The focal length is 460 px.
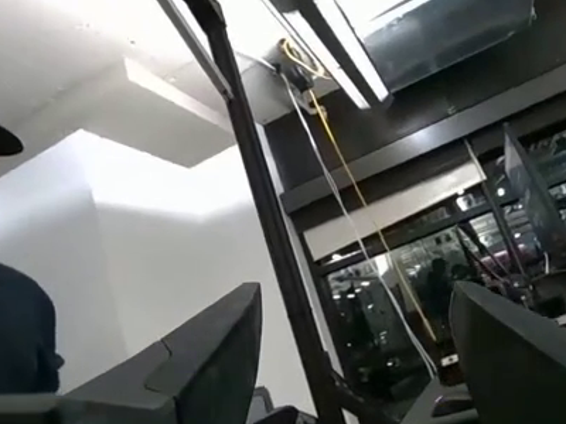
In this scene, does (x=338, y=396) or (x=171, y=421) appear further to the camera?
(x=338, y=396)

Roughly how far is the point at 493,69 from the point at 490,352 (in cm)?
382.1

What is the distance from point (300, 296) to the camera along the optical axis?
2.679 feet

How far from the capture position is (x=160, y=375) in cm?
6.5

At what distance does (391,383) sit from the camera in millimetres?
3764

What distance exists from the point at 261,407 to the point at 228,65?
1562 millimetres

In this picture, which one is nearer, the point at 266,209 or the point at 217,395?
the point at 217,395

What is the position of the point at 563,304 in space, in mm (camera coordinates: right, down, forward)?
(344, 113, 536)

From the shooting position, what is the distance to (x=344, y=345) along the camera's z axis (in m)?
3.921

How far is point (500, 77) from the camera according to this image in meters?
3.372

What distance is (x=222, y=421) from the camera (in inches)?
3.00

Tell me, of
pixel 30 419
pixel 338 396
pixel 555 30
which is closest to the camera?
pixel 30 419

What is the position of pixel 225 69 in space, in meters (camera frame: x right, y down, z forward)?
(-0.101, -0.254, 0.840)

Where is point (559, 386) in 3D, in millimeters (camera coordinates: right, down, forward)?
(40, 25, 63)

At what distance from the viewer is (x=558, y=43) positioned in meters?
3.229

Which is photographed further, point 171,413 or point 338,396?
point 338,396

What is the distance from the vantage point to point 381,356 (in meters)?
3.802

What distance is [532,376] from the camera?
0.070 m

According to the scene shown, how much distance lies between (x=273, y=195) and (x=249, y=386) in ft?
2.584

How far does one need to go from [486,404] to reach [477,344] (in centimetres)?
1.1

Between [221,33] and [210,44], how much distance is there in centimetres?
3.0

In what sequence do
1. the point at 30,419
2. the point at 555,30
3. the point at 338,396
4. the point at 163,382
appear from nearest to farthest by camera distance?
the point at 30,419 < the point at 163,382 < the point at 338,396 < the point at 555,30
